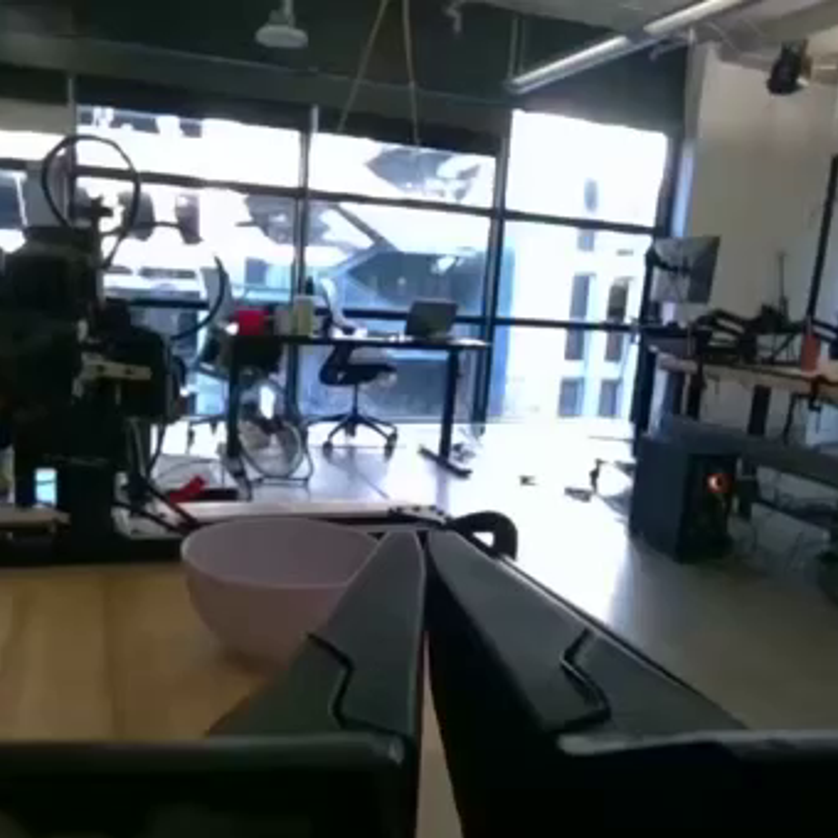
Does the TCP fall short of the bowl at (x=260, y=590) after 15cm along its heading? yep
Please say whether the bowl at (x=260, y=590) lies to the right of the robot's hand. nope
